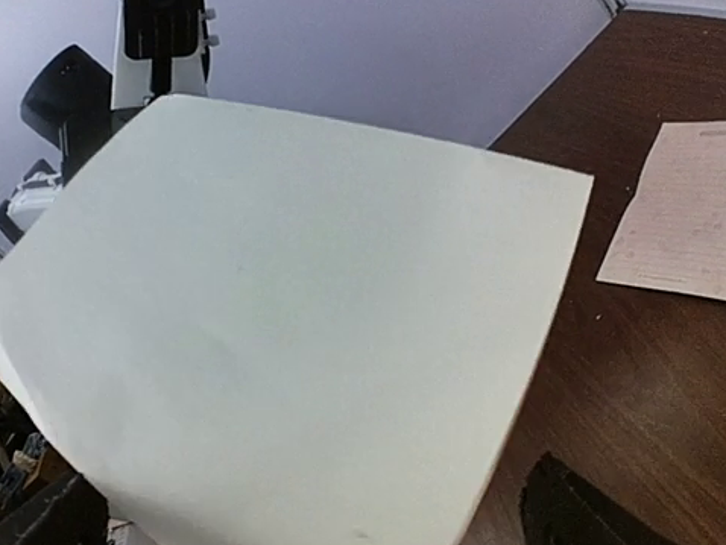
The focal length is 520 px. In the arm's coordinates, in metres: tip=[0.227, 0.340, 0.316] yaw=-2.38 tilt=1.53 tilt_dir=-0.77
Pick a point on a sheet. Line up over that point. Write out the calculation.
Sheet: pixel (681, 242)
Going straight down, the gripper lands at: (315, 500)
Error right in the image ≈ 0.173 m
Error up in the image ≈ 0.264 m
Image right, in the arm's axes = (cos(yaw), sin(yaw)) = (cos(-2.38), sin(-2.38)) = (-0.724, -0.690)
Image up, in the arm's axes = (-sin(yaw), cos(yaw)) = (0.690, -0.724)
Move = error right × image right + error up × image up = 0.173 × (-0.724, -0.690) + 0.264 × (0.690, -0.724) = (0.057, -0.311) m
Target = tip + move = (0.227, 0.340) + (0.057, -0.311) = (0.284, 0.029) m
Distance to move = √(0.057² + (-0.311)²) = 0.316 m
Lined up already (within 0.02 m)? 0.316 ≥ 0.02, so no
